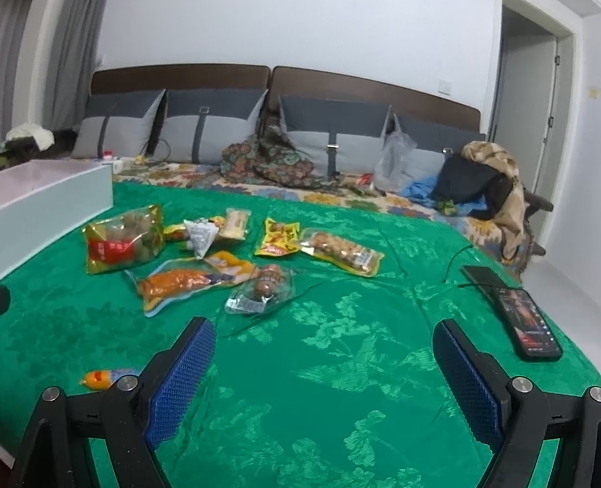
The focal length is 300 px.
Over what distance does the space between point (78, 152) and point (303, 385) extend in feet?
6.21

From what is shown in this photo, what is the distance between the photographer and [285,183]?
1189mm

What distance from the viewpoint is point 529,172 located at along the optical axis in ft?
6.38

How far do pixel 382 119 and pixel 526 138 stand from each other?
160.4 cm

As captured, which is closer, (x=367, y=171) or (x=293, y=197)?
(x=293, y=197)

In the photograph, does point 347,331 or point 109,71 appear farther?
point 109,71

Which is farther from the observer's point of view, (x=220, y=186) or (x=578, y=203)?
(x=578, y=203)

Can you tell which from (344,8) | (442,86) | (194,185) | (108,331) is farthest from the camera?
(442,86)

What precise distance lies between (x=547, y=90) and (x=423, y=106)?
1405mm

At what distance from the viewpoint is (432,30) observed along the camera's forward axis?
1.37 meters

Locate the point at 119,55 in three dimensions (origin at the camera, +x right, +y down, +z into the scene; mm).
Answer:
(-1247, -1251, 1467)

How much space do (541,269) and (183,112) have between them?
2681mm

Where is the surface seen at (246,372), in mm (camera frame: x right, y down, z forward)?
(-49, 115, 250)

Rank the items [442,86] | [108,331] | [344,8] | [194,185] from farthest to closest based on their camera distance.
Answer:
1. [442,86]
2. [344,8]
3. [194,185]
4. [108,331]

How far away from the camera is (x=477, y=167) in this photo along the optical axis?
1.24 meters

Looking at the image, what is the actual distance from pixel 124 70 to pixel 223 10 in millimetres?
734

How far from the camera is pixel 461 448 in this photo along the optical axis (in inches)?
7.05

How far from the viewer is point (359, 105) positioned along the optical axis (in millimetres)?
1439

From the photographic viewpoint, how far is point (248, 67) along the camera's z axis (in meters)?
1.47

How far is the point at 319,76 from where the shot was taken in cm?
146.7

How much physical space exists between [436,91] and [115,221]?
1.80m

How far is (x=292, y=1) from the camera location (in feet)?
4.45

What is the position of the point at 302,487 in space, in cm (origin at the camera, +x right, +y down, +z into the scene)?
(-0.2, 16.4, 15.5)
